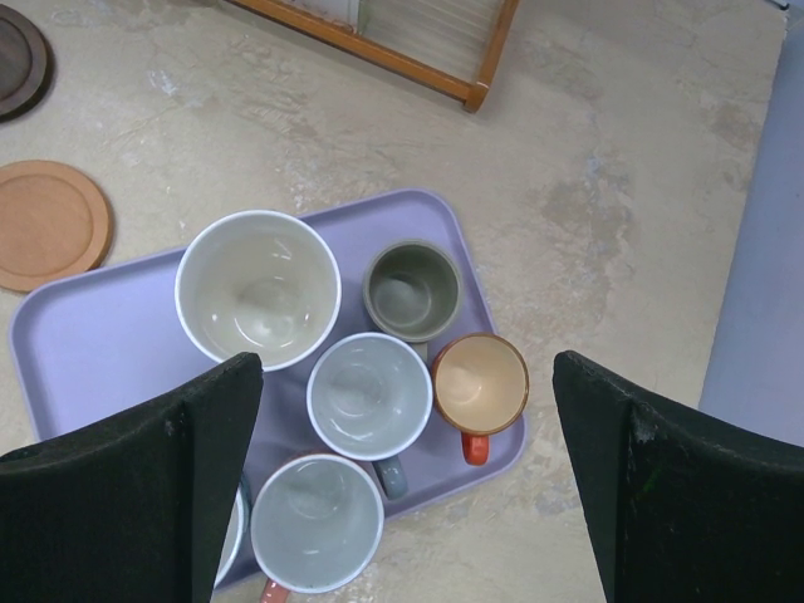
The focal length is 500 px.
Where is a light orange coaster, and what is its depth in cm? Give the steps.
Location: (57, 226)
Opposite edges: (56, 162), (56, 279)
Apparent size = 279 - 162 = 117 px
True size ≈ 8.1 cm
Distance from the camera = focal length · true size / apparent size = 500 · 8.1 / 117 = 34.6 cm
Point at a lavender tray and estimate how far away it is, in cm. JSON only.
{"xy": [102, 346], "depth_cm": 32.4}
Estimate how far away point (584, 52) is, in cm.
43.8
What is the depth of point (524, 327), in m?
0.389
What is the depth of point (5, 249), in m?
0.318
